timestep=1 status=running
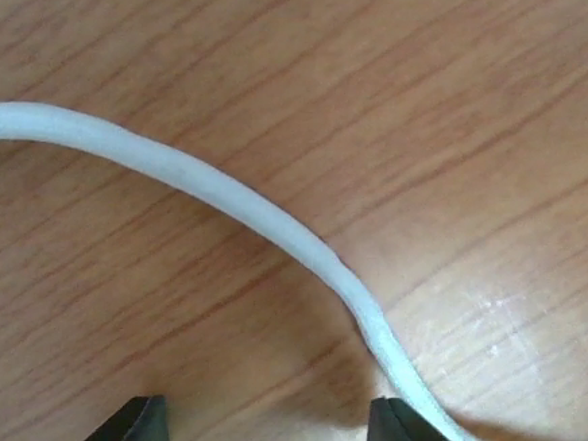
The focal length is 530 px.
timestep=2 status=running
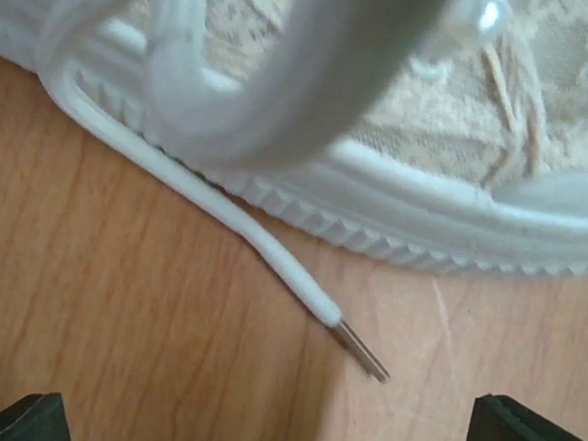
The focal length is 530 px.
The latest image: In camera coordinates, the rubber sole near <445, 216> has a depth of 3.7 inches.
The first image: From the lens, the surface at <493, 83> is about 3.6 inches away.
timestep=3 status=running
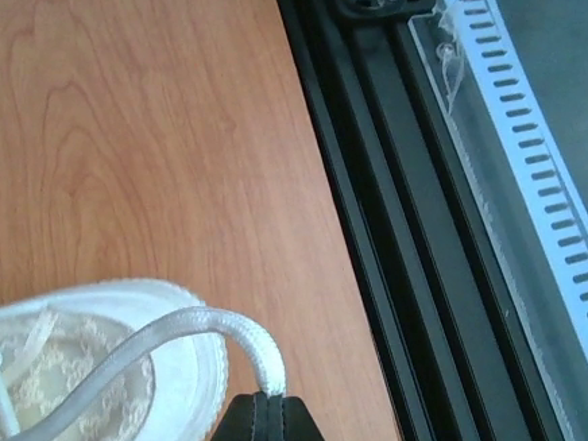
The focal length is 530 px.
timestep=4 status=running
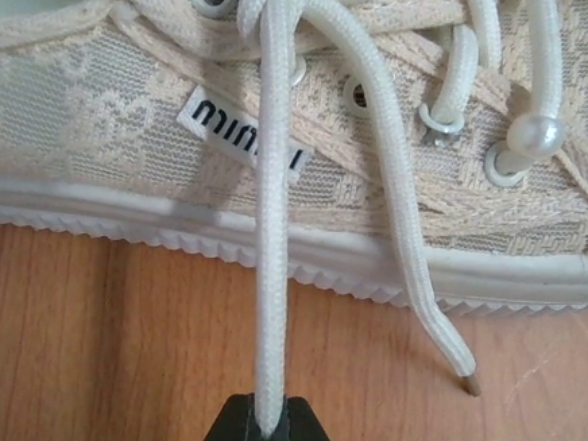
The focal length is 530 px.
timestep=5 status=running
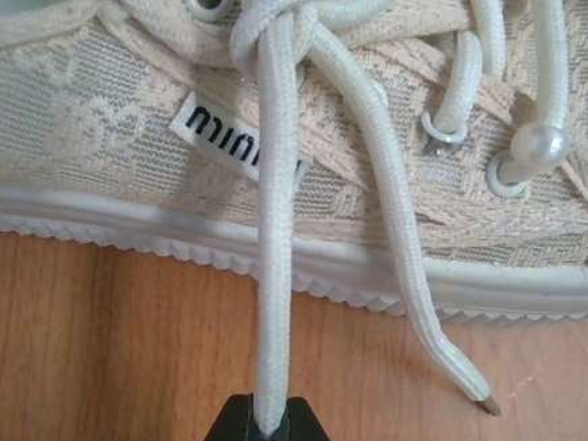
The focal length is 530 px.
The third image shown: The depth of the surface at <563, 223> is 13.0 inches.
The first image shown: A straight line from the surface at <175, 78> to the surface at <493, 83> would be 2.1 inches long.
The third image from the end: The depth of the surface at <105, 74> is 11.8 inches.
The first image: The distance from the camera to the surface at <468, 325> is 3.9 inches.
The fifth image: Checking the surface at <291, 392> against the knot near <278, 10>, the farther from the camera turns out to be the surface at <291, 392>.
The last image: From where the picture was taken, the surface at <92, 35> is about 3.3 inches away.
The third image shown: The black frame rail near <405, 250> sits 12.0 inches from the camera.
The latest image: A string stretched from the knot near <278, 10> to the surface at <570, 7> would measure 2.8 inches.
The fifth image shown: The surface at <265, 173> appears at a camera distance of 3.1 inches.
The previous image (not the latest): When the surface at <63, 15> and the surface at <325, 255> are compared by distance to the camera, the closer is the surface at <63, 15>.
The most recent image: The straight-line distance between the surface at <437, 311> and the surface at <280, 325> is 2.0 inches.
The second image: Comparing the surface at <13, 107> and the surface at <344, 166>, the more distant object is the surface at <13, 107>.
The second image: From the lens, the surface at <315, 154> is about 3.3 inches away.
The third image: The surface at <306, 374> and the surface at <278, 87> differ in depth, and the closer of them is the surface at <306, 374>.
